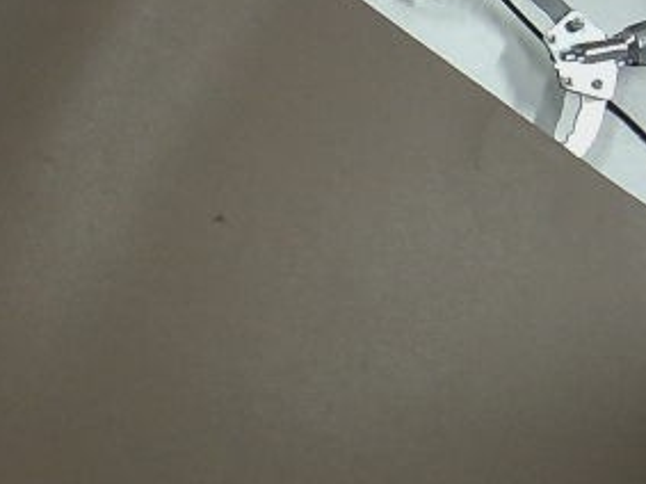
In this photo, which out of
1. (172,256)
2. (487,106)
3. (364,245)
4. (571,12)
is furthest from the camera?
(571,12)

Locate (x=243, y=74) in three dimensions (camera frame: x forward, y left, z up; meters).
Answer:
(0.381, 0.029, 0.061)

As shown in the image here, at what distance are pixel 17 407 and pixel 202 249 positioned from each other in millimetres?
80

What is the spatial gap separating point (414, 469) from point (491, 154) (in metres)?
0.133

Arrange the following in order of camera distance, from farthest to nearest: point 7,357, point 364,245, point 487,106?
point 487,106
point 364,245
point 7,357

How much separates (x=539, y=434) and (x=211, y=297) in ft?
0.446

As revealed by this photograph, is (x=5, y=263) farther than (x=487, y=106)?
No

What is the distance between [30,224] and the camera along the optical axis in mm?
326

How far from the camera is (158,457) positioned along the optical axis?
32.3cm

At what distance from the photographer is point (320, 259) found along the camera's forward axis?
373mm

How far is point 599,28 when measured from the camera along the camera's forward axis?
644mm

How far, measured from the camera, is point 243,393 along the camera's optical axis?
0.344 metres

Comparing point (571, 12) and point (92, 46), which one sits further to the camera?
point (571, 12)

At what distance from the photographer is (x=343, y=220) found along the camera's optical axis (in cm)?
38.2

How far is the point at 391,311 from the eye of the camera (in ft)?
1.247

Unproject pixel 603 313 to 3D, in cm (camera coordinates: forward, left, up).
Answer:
(42.8, -11.1, -2.8)

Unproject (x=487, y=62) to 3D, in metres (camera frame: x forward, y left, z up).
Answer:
(0.589, -0.091, 0.099)

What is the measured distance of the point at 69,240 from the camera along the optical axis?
33.0 centimetres

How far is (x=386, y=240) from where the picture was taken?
0.389 meters

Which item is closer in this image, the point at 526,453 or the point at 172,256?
the point at 172,256

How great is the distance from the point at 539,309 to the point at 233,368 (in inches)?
5.22

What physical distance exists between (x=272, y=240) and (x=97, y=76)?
8.1 centimetres

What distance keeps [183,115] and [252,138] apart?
26 mm
